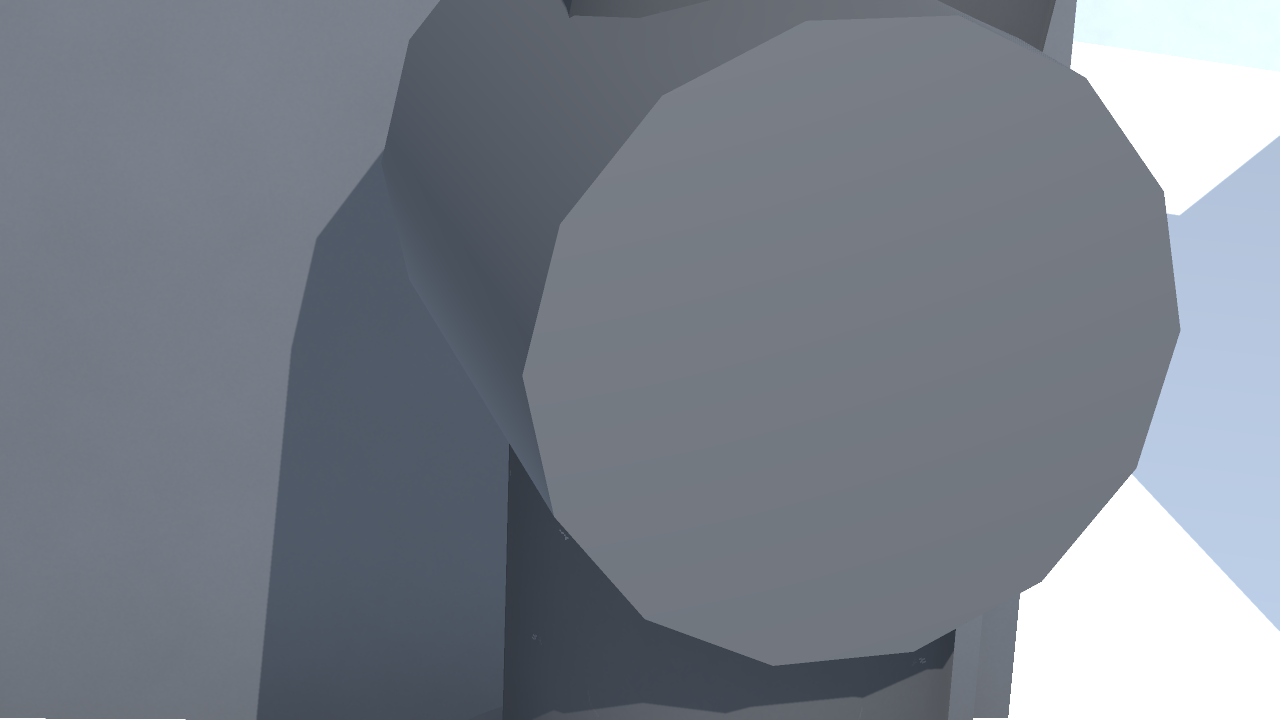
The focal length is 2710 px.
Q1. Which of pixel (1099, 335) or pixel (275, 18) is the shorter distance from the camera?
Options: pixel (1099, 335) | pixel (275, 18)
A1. pixel (1099, 335)

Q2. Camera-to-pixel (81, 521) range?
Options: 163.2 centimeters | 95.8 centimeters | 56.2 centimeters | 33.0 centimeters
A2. 56.2 centimeters

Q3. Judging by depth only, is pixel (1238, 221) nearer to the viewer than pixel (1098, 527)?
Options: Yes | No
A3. No

